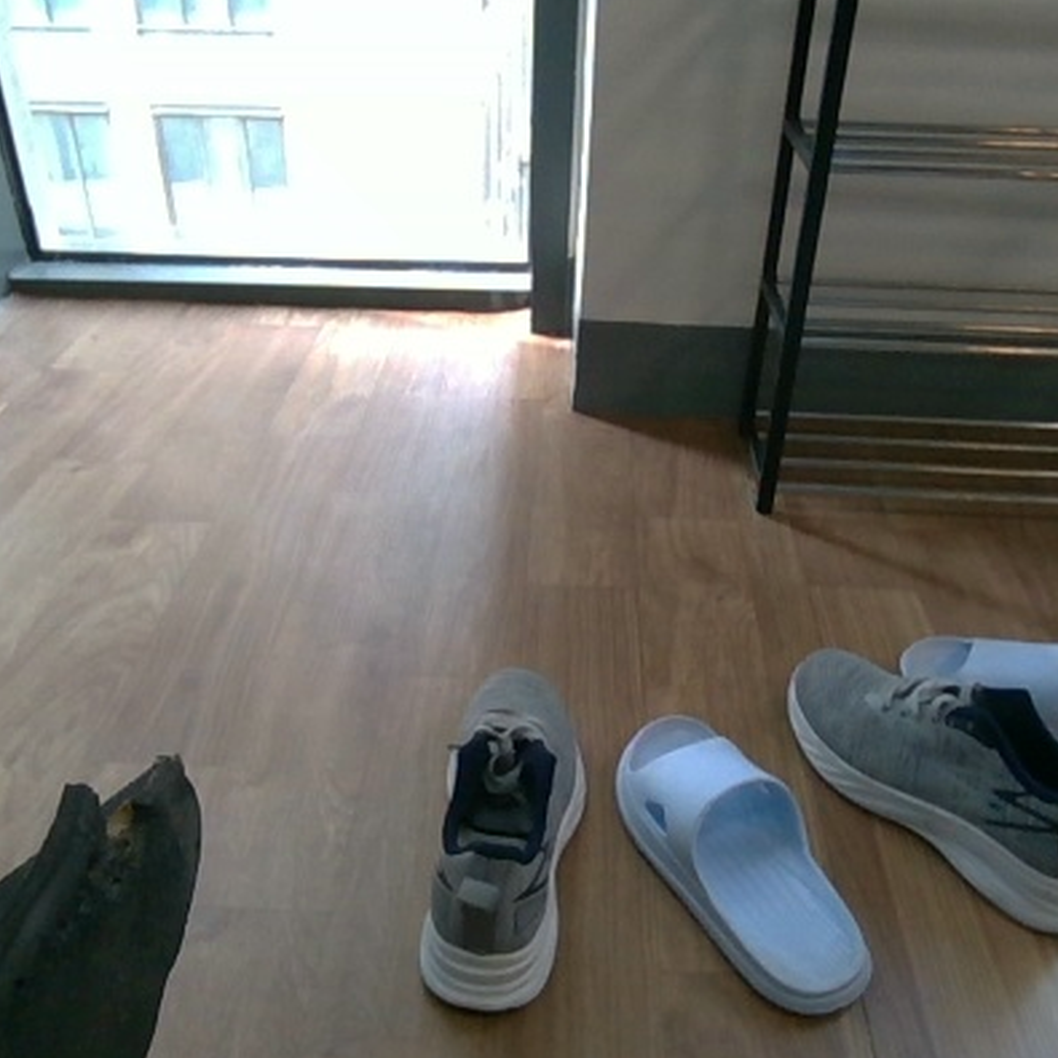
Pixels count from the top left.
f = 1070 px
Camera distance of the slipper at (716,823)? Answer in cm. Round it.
About 71 centimetres from the camera.
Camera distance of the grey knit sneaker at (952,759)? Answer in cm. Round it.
About 73 centimetres from the camera.
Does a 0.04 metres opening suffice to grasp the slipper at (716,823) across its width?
No.
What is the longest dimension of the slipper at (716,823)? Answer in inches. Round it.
Best guess, 9 inches.
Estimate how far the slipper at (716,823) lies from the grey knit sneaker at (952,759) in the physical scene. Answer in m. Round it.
roughly 0.17 metres
